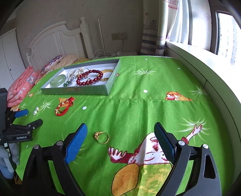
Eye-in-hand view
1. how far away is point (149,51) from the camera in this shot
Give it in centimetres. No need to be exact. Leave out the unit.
67
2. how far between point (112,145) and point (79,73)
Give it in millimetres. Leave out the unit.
300
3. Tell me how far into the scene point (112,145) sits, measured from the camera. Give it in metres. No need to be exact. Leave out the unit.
0.13
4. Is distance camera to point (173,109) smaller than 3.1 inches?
nope
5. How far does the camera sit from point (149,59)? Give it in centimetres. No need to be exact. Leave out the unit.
37
